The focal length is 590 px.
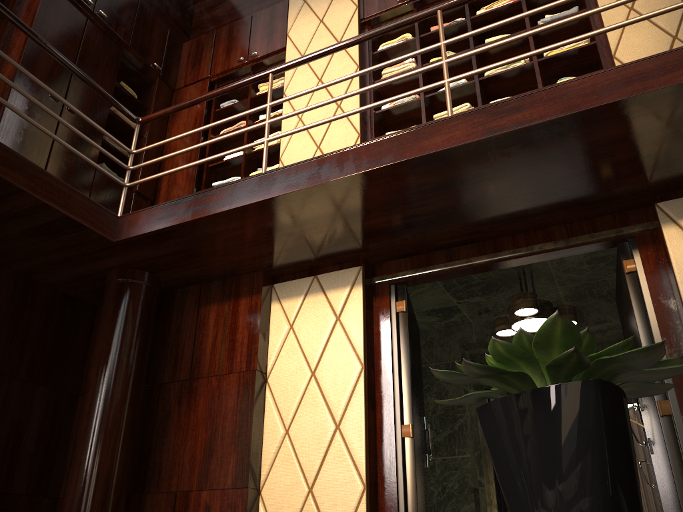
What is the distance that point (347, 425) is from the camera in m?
2.98

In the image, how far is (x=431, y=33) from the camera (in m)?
4.06

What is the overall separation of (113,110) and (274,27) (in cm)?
142

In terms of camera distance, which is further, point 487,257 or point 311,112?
point 311,112

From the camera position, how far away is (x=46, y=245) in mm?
3256

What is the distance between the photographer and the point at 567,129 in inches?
93.5

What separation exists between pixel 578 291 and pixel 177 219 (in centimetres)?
269

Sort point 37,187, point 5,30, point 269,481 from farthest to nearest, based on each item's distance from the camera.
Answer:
1. point 5,30
2. point 269,481
3. point 37,187

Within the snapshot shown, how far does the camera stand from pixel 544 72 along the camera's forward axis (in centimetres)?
364

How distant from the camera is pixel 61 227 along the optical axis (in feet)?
10.1

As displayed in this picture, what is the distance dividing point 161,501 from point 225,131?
108 inches

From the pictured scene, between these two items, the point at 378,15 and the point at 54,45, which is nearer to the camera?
the point at 54,45

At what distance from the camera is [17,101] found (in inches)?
141

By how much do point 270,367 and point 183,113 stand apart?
97.2 inches

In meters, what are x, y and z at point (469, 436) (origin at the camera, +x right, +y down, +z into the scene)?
(0.92, 1.30, 4.28)

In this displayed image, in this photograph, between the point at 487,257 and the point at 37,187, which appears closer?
the point at 37,187

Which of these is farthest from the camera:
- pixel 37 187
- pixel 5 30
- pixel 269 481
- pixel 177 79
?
pixel 177 79

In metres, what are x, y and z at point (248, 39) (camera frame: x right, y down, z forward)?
(-0.76, -1.77, 4.82)

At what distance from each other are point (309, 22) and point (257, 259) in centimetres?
210

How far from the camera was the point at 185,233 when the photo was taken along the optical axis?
314 centimetres

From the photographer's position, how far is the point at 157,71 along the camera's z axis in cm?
481

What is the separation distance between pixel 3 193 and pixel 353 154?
1663 millimetres

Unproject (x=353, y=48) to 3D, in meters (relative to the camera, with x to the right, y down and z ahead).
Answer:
(0.09, -1.45, 4.13)
